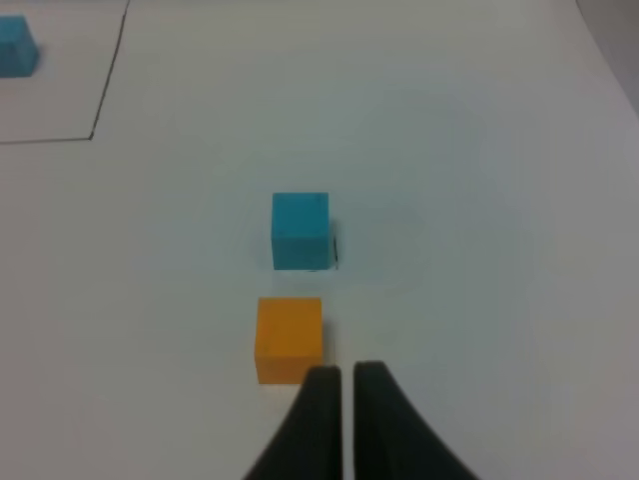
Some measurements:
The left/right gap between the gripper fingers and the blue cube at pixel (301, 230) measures 0.008 meters left.
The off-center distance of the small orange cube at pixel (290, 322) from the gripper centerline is 0.015 meters left.
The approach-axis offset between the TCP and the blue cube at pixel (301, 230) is 0.288 meters.
